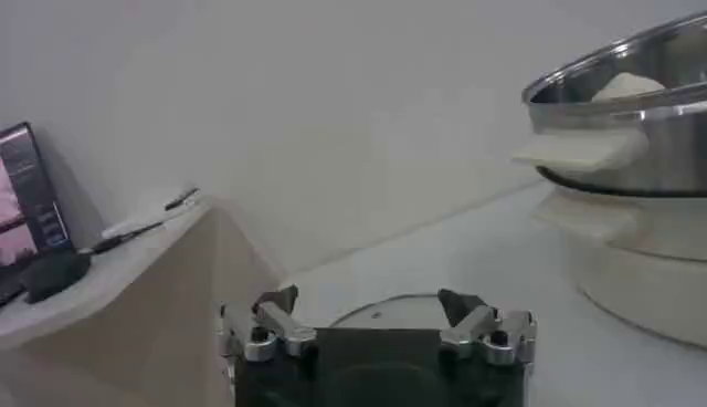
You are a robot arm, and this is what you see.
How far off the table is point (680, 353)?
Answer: Its height is 0.0 cm.
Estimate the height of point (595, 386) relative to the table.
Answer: It's 0.0 cm up.
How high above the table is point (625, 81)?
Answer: Its height is 19.3 cm.
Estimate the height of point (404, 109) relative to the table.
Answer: Its height is 21.6 cm.
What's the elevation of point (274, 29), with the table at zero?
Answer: It's 41.3 cm up.
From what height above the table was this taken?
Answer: It's 30.2 cm up.
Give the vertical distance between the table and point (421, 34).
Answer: Its height is 31.8 cm.
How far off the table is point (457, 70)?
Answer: It's 24.3 cm up.
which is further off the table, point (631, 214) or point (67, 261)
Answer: Point (67, 261) is higher.
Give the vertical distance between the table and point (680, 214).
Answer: It's 13.2 cm up.
